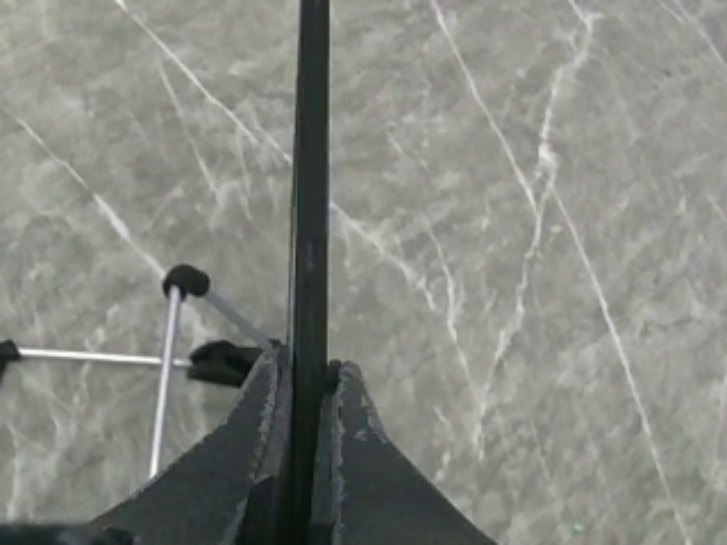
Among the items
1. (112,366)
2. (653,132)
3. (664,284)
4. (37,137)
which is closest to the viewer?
(112,366)

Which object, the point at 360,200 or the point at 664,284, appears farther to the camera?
the point at 664,284

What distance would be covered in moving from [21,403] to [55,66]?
201 millimetres

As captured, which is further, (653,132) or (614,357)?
(653,132)

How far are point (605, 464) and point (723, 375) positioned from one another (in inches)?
4.39

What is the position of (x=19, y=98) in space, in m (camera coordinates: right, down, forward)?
(-0.194, -0.098, 0.497)

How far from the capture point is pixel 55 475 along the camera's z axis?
16.50 inches

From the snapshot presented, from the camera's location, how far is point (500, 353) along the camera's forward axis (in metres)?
0.520

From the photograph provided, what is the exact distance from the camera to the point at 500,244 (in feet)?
1.816

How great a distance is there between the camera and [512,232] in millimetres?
560

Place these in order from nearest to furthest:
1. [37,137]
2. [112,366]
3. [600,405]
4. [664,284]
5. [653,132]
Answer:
[112,366], [37,137], [600,405], [664,284], [653,132]

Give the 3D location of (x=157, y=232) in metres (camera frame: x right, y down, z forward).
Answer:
(-0.113, -0.022, 0.488)

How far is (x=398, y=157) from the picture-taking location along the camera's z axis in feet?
1.831

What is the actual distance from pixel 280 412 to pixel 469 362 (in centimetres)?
40.4

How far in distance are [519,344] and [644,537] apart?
0.420 ft

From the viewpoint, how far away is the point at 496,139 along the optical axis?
0.588m

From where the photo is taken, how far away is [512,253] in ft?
1.815

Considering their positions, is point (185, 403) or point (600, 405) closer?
point (185, 403)

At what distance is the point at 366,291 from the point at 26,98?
0.221m

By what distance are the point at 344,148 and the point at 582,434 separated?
222 millimetres

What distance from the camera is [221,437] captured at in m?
0.107

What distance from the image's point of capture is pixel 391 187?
54.7 centimetres

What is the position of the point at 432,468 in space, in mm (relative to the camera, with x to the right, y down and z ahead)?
(37, 105, 478)
